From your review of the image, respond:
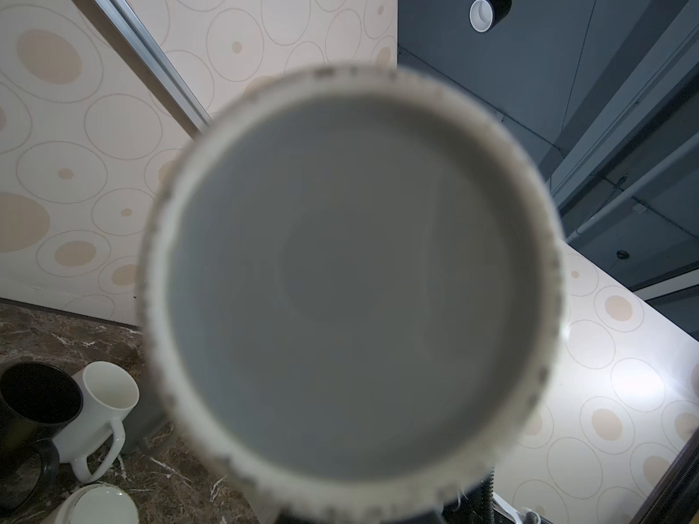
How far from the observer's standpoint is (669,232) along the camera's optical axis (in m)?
2.403

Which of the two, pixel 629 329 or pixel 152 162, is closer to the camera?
pixel 152 162

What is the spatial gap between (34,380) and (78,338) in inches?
9.94

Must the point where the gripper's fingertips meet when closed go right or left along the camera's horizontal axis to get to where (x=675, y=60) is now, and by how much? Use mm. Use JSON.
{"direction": "right", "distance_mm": 1759}

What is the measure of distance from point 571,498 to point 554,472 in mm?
49

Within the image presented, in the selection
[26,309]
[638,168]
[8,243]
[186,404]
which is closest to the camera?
[186,404]

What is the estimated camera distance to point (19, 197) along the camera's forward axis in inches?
17.61

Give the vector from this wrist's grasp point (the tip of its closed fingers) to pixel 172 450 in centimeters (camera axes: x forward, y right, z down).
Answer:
(44.8, -32.6, 27.4)

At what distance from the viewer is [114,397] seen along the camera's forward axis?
0.441 m

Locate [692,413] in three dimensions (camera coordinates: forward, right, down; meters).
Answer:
(0.604, 0.724, 0.299)

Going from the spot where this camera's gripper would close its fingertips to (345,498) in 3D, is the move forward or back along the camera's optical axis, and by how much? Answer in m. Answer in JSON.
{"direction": "back", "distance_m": 0.034}

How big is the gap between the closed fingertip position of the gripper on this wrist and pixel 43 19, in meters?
0.553

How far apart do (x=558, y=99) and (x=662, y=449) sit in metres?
2.668

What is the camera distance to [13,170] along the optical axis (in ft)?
1.391

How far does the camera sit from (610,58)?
79.11 inches

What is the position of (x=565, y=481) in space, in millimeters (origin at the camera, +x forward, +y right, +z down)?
(594, 445, 423)

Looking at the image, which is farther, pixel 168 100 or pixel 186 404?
pixel 168 100

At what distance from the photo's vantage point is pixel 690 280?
1.680m

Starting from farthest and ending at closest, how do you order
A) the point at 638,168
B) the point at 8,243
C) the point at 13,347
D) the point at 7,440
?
1. the point at 638,168
2. the point at 8,243
3. the point at 13,347
4. the point at 7,440

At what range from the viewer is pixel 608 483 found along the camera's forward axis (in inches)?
23.02

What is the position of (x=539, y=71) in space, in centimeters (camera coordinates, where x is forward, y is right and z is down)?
(237.4, 155.1, -145.2)

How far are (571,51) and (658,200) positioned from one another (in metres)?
1.316

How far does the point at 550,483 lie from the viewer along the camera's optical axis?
1.954ft

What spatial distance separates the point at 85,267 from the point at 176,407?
0.708 metres

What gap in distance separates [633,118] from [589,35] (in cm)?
64.2

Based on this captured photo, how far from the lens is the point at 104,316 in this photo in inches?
26.69

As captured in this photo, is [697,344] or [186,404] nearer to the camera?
[186,404]
